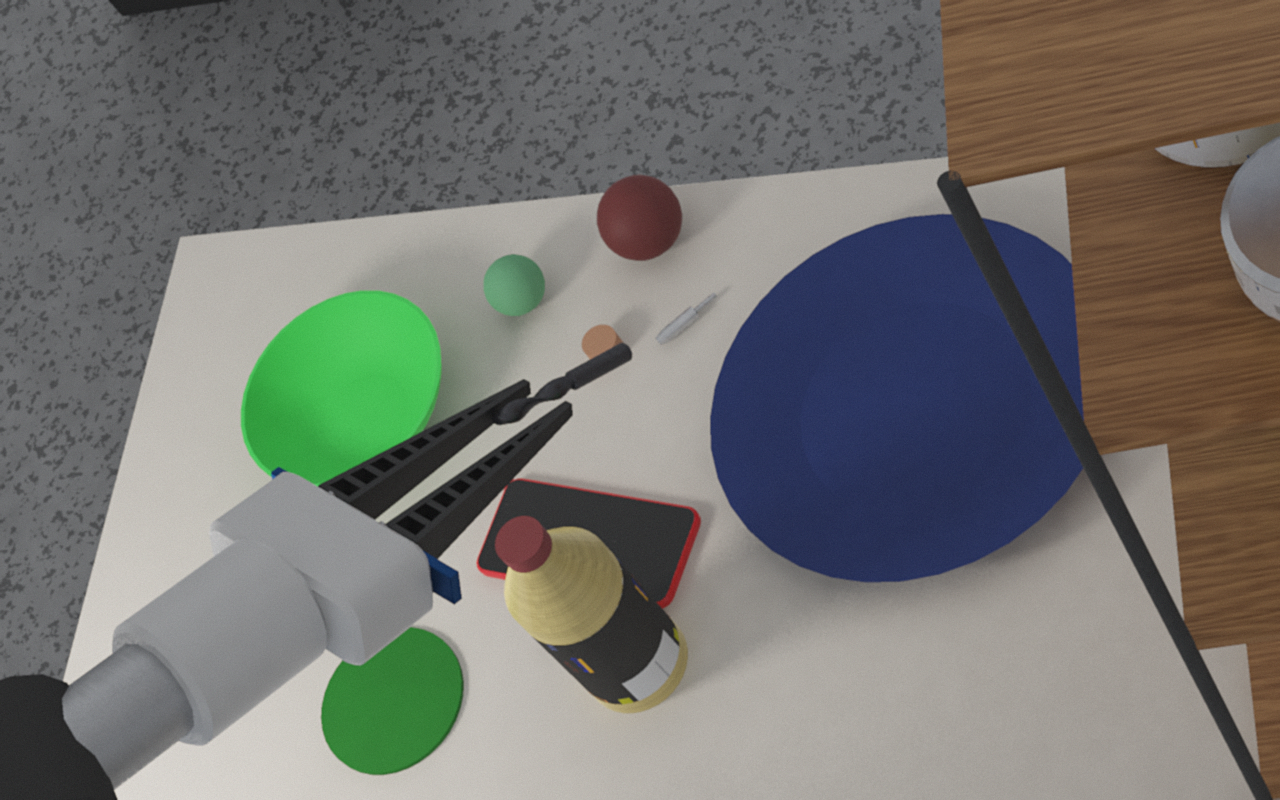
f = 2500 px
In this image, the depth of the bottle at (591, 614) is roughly 5 ft.
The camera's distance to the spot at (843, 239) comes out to 5 ft.
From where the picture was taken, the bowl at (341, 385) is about 6 ft away.
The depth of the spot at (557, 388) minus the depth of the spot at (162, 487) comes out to -2 ft.
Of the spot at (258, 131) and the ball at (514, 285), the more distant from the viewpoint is the spot at (258, 131).
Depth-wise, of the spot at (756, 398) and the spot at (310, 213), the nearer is the spot at (756, 398).
